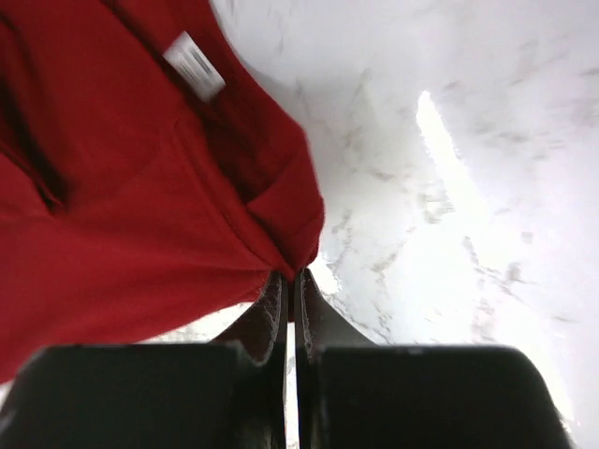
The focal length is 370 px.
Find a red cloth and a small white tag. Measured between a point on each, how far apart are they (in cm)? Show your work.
Red cloth: at (154, 203), depth ≈ 19.5 cm
Small white tag: at (183, 55), depth ≈ 17.0 cm
Difference across the image ≈ 7.2 cm
Depth difference = 19.5 - 17.0 = 2.5 cm
Total distance = √(difference across the image² + depth difference²) = √(7.2² + 2.5²) = 7.6 cm
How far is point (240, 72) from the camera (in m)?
0.176
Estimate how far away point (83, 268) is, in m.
0.223
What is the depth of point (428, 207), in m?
0.187
